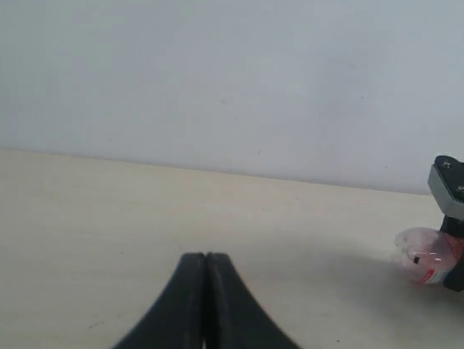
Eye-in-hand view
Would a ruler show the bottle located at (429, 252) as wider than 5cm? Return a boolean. True
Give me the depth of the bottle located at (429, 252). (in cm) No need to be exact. 49
